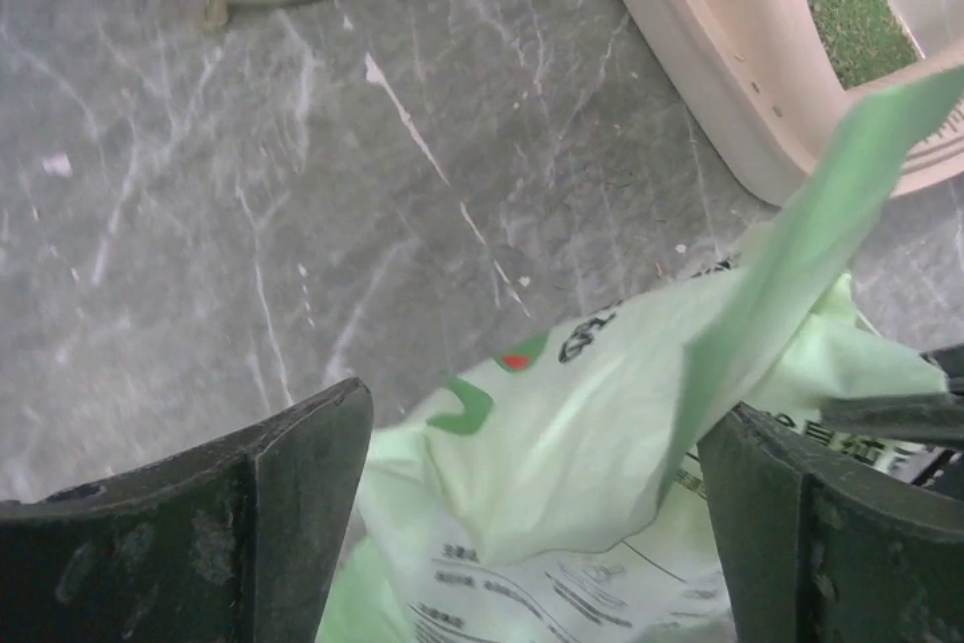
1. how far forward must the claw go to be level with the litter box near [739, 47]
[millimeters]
252 mm forward.
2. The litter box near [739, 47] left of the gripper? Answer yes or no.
No.
